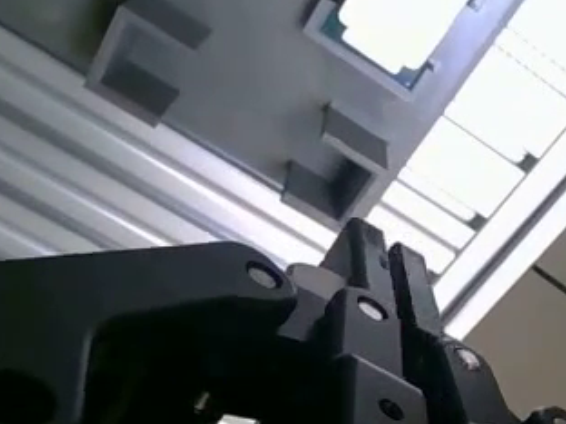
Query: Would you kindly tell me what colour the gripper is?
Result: The gripper is black.
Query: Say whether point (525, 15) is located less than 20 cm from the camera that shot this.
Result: no
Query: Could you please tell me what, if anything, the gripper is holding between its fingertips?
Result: The gripper doesn't appear to be holding anything between its fingertips.
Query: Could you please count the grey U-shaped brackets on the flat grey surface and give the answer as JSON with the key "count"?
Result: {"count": 2}
